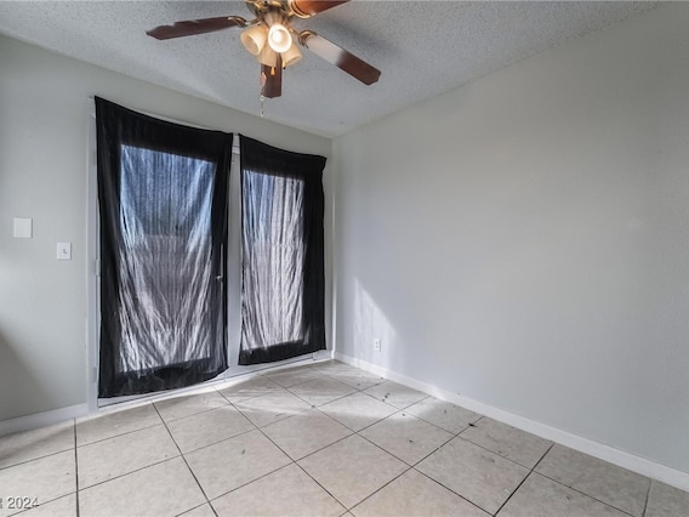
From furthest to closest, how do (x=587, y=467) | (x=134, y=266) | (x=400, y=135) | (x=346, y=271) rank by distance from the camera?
(x=346, y=271)
(x=400, y=135)
(x=134, y=266)
(x=587, y=467)

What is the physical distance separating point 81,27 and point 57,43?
0.34 meters

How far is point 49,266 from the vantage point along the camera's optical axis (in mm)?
2290

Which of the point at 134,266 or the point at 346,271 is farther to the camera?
the point at 346,271

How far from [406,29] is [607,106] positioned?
128 centimetres

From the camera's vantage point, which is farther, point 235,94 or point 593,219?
point 235,94

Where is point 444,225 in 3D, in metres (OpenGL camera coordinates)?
(0.85, 0.28, -2.64)

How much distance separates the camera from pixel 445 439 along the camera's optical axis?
2.06m

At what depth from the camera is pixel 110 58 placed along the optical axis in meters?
2.34

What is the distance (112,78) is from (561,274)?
11.6ft

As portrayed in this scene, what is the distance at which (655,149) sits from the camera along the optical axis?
165 centimetres

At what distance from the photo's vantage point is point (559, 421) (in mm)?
1999

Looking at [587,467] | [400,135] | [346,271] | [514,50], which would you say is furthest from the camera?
[346,271]

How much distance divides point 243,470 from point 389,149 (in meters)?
2.79

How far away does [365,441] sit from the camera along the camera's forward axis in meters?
2.06

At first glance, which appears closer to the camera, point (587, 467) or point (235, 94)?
point (587, 467)

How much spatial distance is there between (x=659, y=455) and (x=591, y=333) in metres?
0.68

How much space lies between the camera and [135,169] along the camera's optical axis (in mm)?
2529

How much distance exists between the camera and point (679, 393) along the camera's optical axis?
159cm

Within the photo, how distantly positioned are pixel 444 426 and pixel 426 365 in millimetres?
605

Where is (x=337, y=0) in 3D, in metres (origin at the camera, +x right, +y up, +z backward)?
(-0.02, 1.11, -1.37)

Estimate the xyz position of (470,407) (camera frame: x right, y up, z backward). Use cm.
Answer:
(100, -117, -245)

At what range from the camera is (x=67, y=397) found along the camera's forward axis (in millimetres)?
2349
